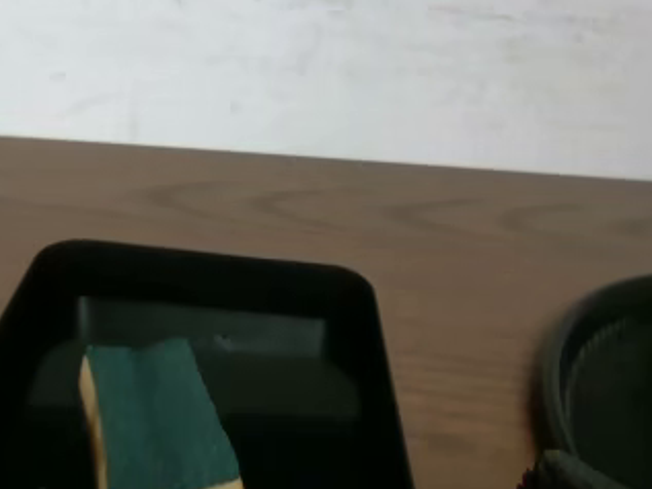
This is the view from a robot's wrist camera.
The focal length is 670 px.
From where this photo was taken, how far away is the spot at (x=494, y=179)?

25.5 inches

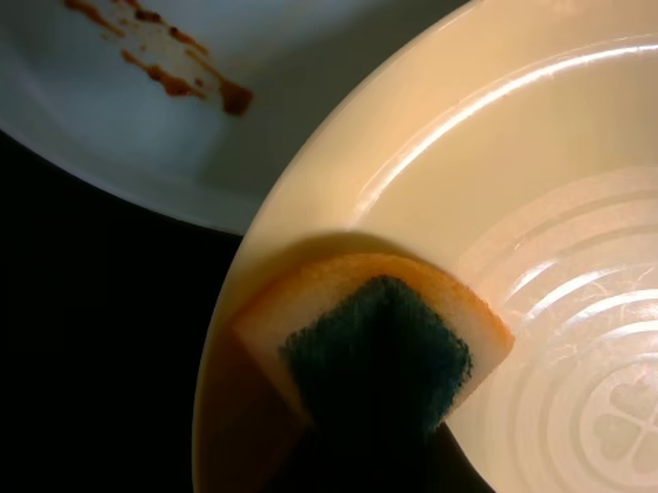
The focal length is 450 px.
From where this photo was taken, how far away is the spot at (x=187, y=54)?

4.4 inches

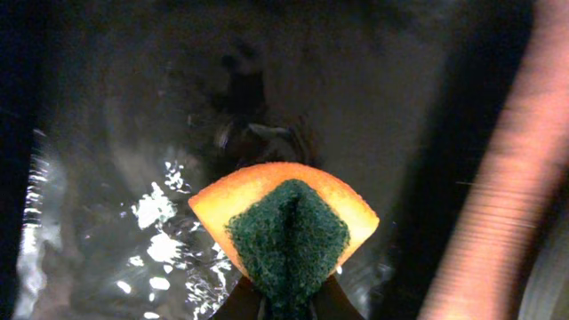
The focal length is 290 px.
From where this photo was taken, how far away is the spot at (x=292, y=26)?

5.2 inches

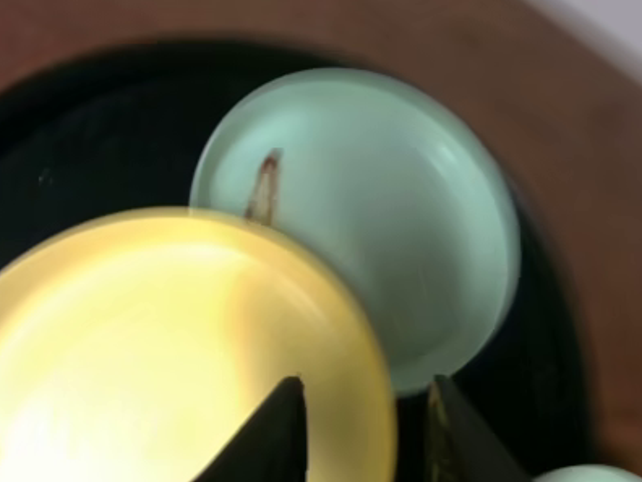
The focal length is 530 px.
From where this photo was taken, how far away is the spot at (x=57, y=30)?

11.3 inches

